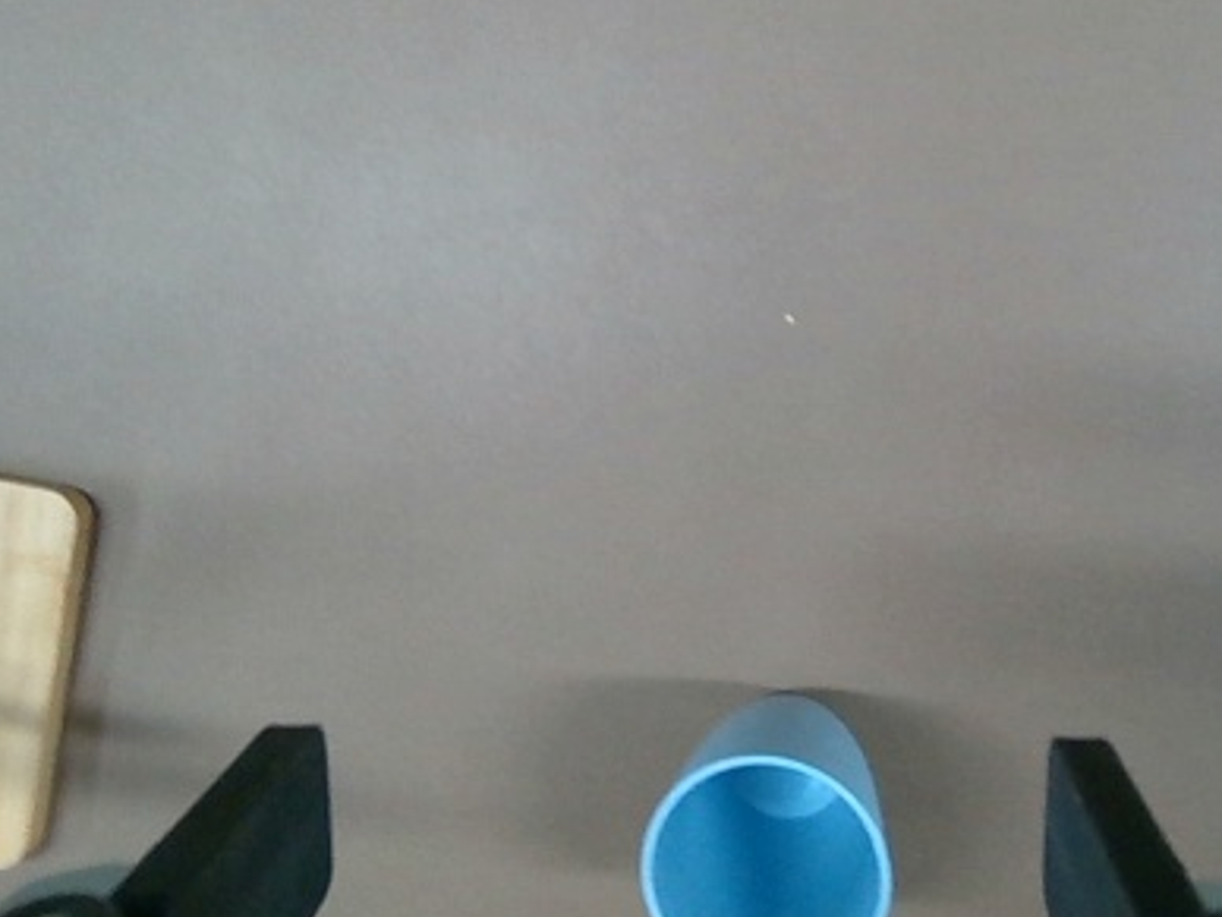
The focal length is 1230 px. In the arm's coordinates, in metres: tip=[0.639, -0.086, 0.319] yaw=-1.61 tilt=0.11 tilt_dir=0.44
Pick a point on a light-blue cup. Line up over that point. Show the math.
Light-blue cup: at (766, 849)
Spot straight below the gripper: (784, 503)
Gap right in the picture: about -0.009 m
Gap up in the picture: about -0.130 m
Picture right, in the arm's axes = (cos(yaw), sin(yaw)) = (cos(-1.61), sin(-1.61)) = (-0.039, -0.999)
Picture up, in the arm's axes = (-sin(yaw), cos(yaw)) = (0.999, -0.039)
Move = gap right * picture right + gap up * picture up = -0.009 * (-0.039, -0.999) + (-0.130) * (0.999, -0.039) = (-0.130, 0.014) m
New position = tip + move = (0.639, -0.086) + (-0.130, 0.014) = (0.509, -0.072) m
Distance to move = sqrt((-0.130)^2 + 0.014^2) = 0.131 m
Already lined up (within 0.02 m)? 0.131 >= 0.02, so no
